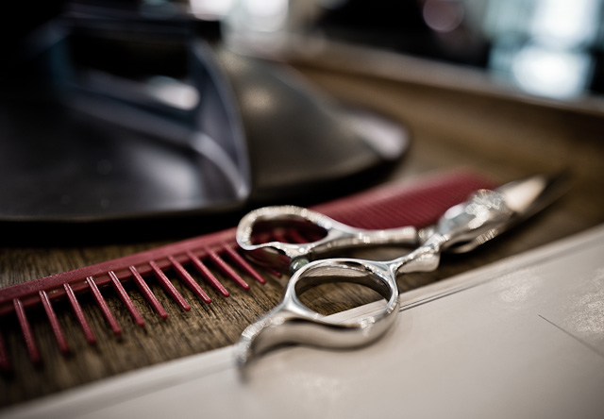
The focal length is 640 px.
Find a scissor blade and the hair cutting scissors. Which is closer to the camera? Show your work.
Scissor blade: at (519, 206), depth ≈ 26.1 cm
Hair cutting scissors: at (371, 272), depth ≈ 20.6 cm
Comparison: 20.6 < 26.1
Answer: hair cutting scissors
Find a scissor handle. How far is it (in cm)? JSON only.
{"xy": [315, 247], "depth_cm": 21.9}
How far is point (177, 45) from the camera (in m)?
0.328
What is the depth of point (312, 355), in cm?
18.2
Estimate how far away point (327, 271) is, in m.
0.209
